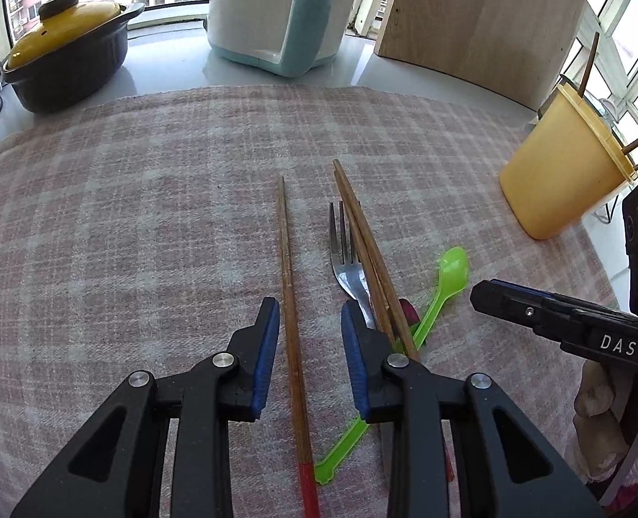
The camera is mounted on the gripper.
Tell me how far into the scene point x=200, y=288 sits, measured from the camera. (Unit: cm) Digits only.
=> 14
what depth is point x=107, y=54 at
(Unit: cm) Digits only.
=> 16
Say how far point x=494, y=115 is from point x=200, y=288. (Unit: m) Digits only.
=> 0.48
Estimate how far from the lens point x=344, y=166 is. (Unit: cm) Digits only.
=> 20
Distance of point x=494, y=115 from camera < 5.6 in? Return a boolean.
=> false
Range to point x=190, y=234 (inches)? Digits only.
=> 6
